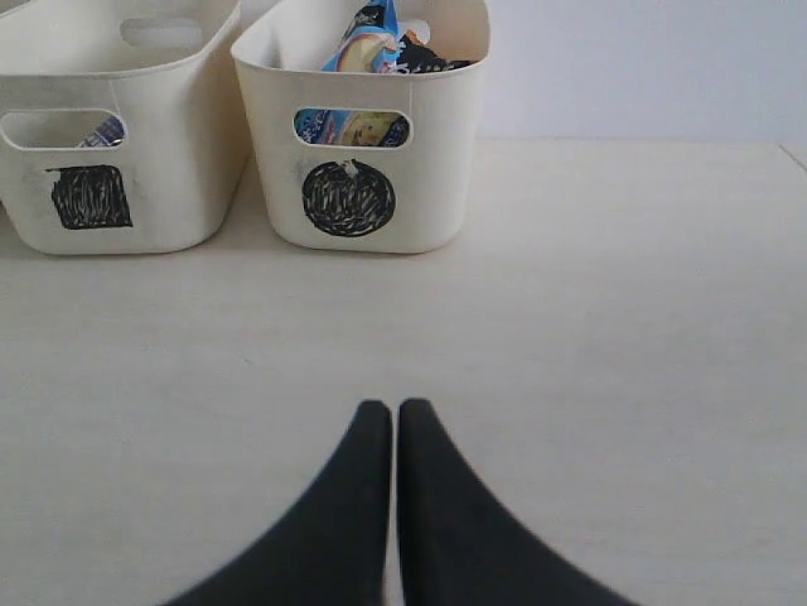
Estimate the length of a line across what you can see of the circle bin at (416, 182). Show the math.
Actual span ≈ 15.8 cm
Edges: (250, 126), (476, 126)
Span in the image = 476 - 250 = 226 px
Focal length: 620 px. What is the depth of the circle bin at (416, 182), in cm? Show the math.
Depth = focal length * actual span / span in the image = 620 * 15.8 / 226 = 43.3 cm
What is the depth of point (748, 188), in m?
0.567
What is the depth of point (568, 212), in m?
0.532
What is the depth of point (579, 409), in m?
0.348
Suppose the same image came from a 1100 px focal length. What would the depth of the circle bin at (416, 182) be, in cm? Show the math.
Depth = focal length * actual span / span in the image = 1100 * 15.8 / 226 = 76.9 cm
